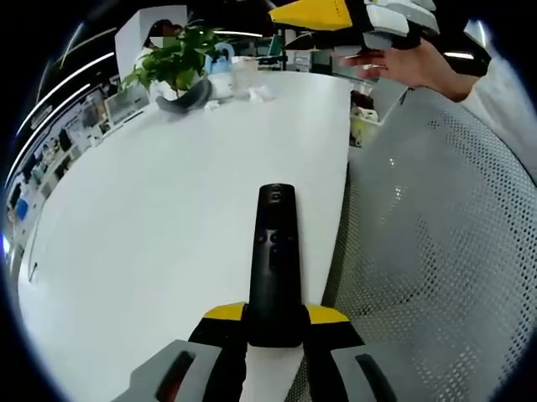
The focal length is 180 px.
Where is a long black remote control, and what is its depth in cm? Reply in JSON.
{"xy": [274, 310], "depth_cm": 9.7}
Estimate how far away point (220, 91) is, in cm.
43.4
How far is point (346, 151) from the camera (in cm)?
25.5
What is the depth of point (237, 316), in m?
0.084
